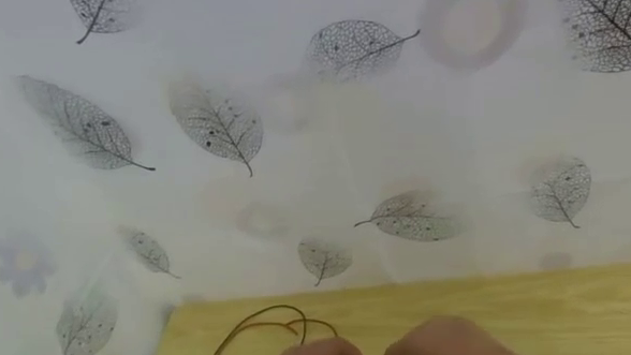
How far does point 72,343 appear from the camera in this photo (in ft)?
2.09

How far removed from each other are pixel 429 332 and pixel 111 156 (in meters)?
0.43

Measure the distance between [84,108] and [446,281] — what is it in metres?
0.54

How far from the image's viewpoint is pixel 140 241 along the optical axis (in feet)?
2.38

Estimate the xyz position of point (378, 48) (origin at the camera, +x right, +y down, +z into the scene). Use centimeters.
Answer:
(6.3, -14.4, 52.3)

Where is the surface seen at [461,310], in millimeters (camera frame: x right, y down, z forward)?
(201, 203, 686)

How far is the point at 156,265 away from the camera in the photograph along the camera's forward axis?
758mm

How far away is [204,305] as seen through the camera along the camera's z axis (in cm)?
79.8

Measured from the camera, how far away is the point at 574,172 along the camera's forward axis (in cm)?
61.0

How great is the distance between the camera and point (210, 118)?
585mm

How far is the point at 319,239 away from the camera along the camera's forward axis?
2.351 ft

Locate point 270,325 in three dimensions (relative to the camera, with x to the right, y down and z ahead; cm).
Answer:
(-6.8, 24.5, 73.9)

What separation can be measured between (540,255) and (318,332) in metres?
0.34

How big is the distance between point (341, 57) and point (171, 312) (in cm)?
54.0

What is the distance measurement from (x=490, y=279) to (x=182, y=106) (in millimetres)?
493

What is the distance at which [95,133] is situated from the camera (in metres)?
0.60

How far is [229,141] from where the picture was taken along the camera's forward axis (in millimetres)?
599
